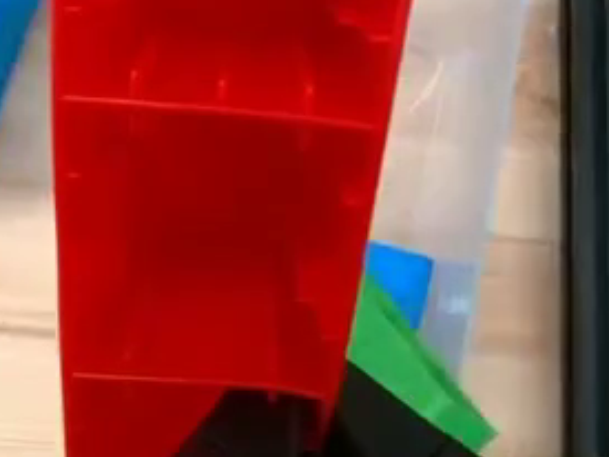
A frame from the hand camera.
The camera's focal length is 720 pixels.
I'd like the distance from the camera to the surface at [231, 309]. 0.081 m.
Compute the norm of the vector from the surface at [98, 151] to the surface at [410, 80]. 0.302 m.
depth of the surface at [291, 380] 0.084 m.
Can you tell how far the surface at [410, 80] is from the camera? 0.358 m.
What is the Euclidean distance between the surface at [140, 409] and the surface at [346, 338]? 0.027 m.
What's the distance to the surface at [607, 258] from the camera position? 0.330 m.
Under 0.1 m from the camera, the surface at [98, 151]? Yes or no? Yes.
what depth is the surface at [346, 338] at 0.083 m.
